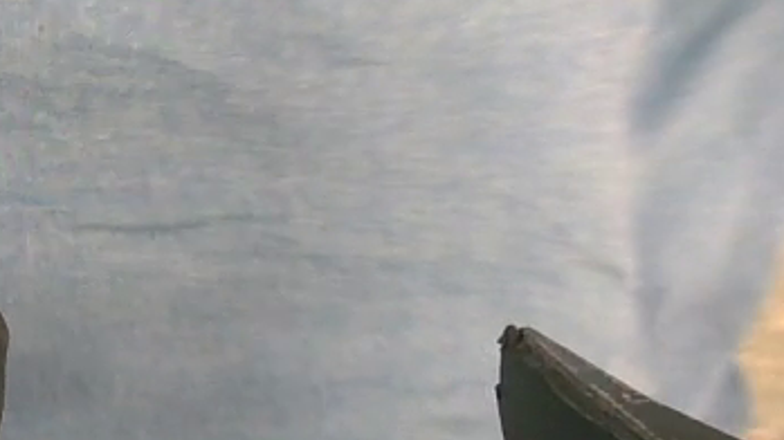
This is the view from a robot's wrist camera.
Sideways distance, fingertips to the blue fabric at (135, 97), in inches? 2.1 in to the left.
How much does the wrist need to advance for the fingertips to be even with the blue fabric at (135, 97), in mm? 172 mm.
